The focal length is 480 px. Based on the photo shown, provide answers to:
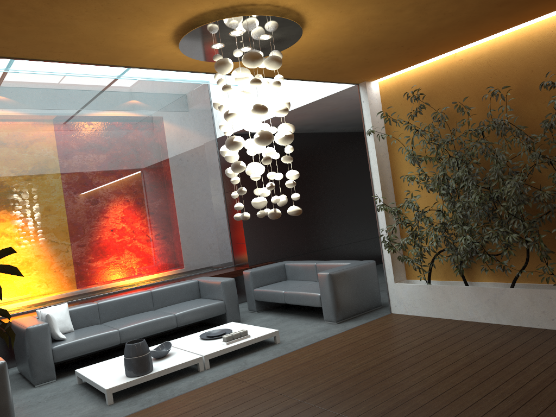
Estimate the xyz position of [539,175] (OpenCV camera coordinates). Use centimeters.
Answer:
(264, -34, 485)

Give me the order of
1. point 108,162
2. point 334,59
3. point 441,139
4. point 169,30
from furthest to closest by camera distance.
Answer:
point 108,162
point 441,139
point 334,59
point 169,30

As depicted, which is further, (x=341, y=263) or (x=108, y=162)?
(x=108, y=162)

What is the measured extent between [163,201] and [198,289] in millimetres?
1817

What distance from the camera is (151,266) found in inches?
315

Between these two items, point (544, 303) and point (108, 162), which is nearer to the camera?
point (544, 303)

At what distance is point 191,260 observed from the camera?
845 centimetres

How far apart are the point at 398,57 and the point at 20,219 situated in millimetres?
5536

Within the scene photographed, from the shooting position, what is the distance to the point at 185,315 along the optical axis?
6.37 m

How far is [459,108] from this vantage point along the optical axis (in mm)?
5059

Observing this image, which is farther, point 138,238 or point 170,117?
point 170,117

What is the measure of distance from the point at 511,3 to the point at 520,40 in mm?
873

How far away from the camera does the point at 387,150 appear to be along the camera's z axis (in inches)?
247

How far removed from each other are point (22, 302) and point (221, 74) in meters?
4.82

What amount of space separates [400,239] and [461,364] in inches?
92.8

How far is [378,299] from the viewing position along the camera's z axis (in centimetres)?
657

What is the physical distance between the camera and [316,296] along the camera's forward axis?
6302 mm

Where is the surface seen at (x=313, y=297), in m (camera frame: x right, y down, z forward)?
(0.46, 1.18, 6.35)

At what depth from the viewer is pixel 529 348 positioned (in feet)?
14.0

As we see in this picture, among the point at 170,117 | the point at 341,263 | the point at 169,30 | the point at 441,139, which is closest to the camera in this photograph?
the point at 169,30

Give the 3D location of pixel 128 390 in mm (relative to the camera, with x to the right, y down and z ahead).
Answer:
(-1452, 1775, 4692)

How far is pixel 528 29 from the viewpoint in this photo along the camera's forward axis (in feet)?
15.7

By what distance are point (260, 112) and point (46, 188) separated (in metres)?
4.83
